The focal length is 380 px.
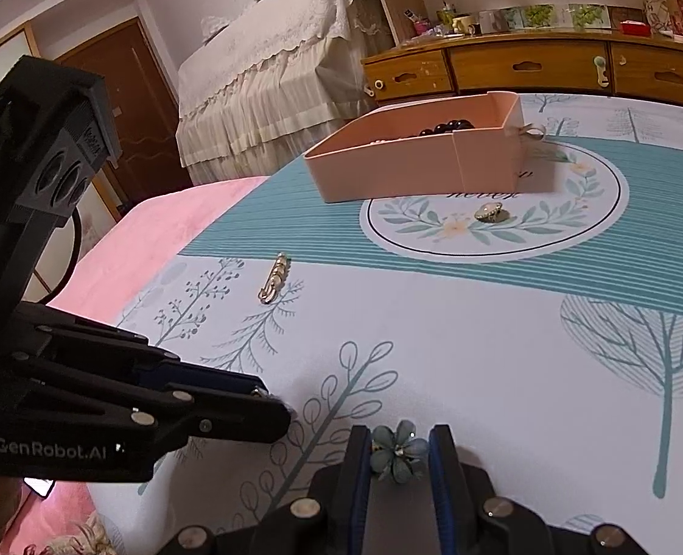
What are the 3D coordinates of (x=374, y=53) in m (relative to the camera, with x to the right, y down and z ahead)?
(0.097, -0.932, 1.340)

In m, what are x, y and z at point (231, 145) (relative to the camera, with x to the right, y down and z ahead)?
(-0.599, -0.716, 1.854)

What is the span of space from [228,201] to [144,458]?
0.948 m

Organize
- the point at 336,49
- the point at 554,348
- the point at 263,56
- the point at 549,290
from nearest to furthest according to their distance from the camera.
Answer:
the point at 554,348 → the point at 549,290 → the point at 336,49 → the point at 263,56

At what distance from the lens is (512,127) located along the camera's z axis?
237 millimetres

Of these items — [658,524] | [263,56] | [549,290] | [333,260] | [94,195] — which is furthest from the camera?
[94,195]

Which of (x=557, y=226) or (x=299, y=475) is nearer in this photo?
(x=299, y=475)

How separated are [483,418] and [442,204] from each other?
17.3 cm

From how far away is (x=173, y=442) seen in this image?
9.6 cm

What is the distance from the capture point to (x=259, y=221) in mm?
373

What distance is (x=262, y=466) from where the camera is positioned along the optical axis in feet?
0.470

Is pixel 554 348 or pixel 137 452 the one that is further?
pixel 554 348

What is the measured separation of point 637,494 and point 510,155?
21.2 cm

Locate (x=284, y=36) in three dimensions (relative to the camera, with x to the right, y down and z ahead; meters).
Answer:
(-0.288, -1.066, 1.379)

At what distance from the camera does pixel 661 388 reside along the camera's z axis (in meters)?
0.095

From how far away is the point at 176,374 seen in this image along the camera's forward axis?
0.477 feet

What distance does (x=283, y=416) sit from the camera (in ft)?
0.478

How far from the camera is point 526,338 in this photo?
0.463 feet

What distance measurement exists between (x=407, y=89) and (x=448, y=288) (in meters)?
1.214

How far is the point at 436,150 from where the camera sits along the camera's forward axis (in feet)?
0.813

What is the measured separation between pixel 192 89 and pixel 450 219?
2.393 m

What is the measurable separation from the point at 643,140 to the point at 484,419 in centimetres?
32.2

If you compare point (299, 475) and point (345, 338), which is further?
point (345, 338)
